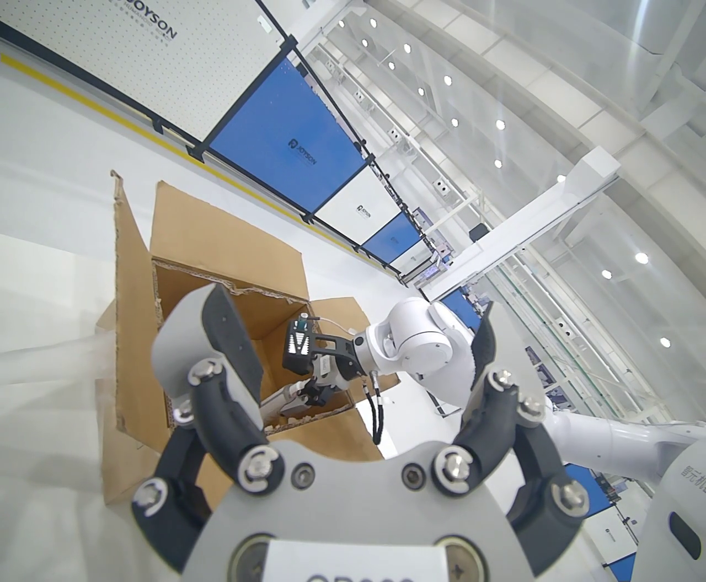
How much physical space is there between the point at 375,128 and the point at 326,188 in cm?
351.3

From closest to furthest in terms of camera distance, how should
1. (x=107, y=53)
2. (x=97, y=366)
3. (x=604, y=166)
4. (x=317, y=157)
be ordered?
1. (x=97, y=366)
2. (x=107, y=53)
3. (x=317, y=157)
4. (x=604, y=166)

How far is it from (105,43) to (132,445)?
2.360 meters

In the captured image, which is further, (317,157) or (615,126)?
(615,126)

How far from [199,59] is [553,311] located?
7126mm

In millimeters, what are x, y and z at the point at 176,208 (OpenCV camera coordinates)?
(-256, -118, 362)

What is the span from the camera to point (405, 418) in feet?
7.483

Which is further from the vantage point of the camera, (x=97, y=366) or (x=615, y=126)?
(x=615, y=126)

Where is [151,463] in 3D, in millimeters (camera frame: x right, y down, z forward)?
(-203, 170, 245)

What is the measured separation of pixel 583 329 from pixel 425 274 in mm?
3503

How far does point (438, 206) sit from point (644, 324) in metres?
4.535

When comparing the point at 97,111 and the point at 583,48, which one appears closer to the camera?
the point at 97,111

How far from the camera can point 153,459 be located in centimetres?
24.7

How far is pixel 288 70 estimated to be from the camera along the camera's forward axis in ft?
6.376

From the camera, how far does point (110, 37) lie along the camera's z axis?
1360 millimetres

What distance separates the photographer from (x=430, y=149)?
19.563ft

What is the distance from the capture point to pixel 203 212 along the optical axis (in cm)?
40.1

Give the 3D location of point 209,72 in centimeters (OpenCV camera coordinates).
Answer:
(-105.6, -156.0, 176.5)

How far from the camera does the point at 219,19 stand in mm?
1554

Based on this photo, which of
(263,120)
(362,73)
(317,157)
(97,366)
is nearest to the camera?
(97,366)

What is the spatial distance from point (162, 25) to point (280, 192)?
149.1 cm

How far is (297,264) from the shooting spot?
0.581 metres

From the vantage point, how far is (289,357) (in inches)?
12.97
